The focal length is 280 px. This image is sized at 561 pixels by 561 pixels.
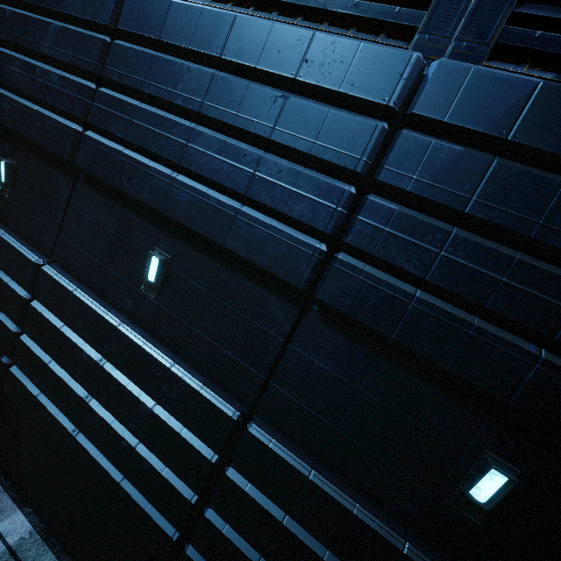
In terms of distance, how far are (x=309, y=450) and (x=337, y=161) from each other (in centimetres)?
465

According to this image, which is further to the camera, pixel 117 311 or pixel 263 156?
pixel 117 311

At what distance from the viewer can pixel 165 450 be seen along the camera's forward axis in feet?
17.3

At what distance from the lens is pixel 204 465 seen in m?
4.96

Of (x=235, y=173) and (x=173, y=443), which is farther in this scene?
(x=173, y=443)

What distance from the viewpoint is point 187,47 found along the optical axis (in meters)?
4.98

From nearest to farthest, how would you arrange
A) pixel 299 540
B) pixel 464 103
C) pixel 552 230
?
1. pixel 552 230
2. pixel 464 103
3. pixel 299 540

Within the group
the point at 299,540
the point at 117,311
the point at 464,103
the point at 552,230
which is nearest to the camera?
the point at 552,230

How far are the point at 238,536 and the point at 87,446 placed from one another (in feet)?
12.4

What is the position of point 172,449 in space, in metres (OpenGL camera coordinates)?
(-2.01, -3.14, -5.21)

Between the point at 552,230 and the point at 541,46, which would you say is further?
the point at 541,46

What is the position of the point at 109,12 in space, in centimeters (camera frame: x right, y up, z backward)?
(-344, 538, -563)

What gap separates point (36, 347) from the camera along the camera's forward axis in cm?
668

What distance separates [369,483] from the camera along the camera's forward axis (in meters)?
4.19

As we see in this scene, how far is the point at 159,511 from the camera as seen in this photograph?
5.34 meters

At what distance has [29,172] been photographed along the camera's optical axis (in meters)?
6.94

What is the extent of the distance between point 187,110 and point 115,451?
268 inches

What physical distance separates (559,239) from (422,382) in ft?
7.75

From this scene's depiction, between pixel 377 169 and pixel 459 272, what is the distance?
1.77 m

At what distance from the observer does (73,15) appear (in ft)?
19.7

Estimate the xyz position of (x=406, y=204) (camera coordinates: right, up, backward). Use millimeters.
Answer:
(1777, 1071, -3963)

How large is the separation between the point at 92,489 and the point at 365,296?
7001mm

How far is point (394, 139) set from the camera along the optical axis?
152 inches
